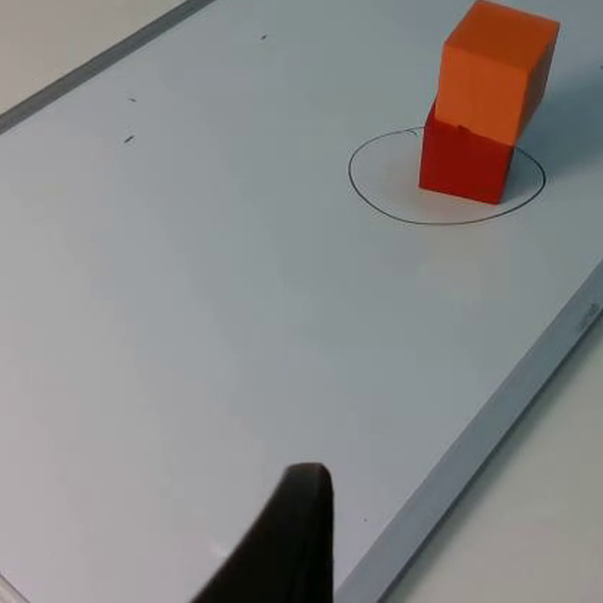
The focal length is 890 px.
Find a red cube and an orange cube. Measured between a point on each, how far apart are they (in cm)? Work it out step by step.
Red cube: at (465, 165), depth ~ 51.7 cm
Orange cube: at (494, 66), depth ~ 46.2 cm
Difference in the image plane ~ 4.6 cm
Depth difference = 51.7 - 46.2 = 5.5 cm
Straight-line distance = sqrt(difference in the image plane**2 + depth difference**2) = sqrt(4.6**2 + 5.5**2) = 7.2 cm
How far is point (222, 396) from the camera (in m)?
0.446
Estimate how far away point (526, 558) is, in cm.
39.8
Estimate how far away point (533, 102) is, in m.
0.494
